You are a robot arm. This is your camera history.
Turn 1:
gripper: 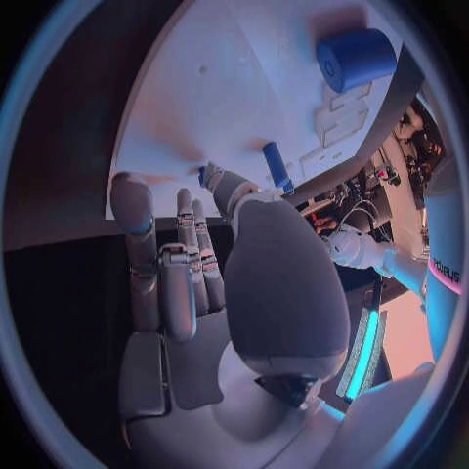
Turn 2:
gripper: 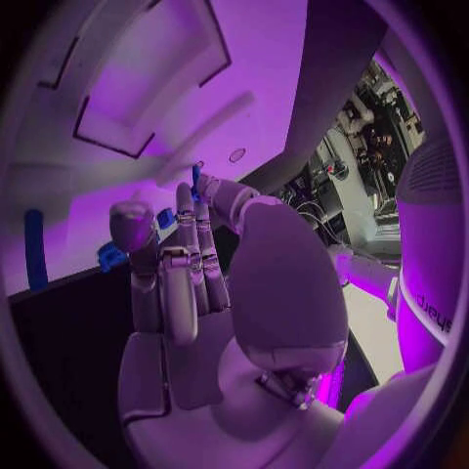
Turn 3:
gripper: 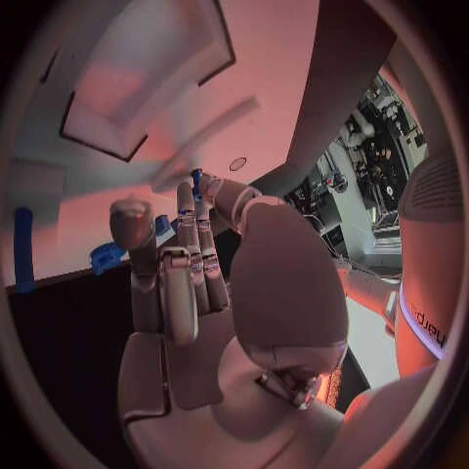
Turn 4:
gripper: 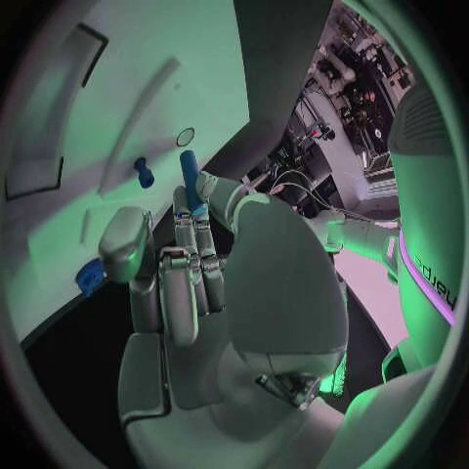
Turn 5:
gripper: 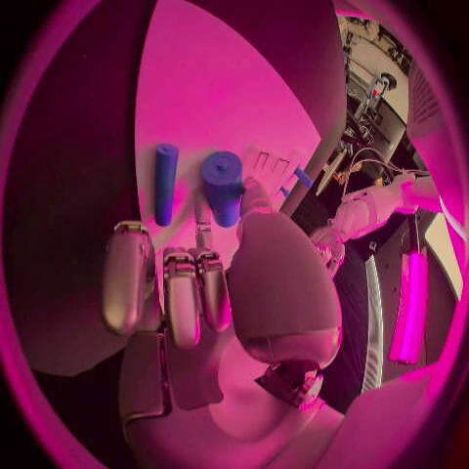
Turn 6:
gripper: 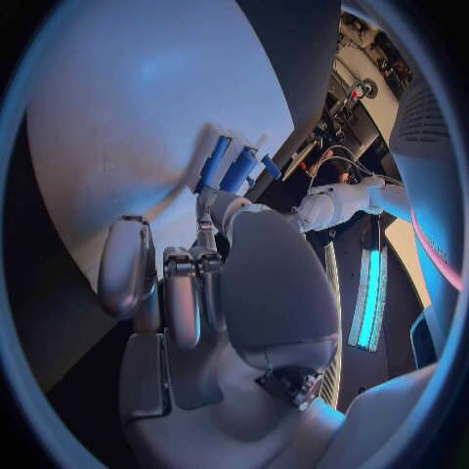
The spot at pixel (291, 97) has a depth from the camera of 13.8 centimeters.
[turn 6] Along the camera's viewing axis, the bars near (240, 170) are 13.3 centimeters out.
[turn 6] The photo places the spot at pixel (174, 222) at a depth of 16.6 centimeters.
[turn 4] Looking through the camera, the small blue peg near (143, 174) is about 9.4 centimeters away.
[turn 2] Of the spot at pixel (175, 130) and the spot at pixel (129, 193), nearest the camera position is the spot at pixel (175, 130).
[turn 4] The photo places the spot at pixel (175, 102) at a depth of 7.7 centimeters.
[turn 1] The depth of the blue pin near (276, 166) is 12.1 centimeters.
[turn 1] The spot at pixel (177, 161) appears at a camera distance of 11.6 centimeters.
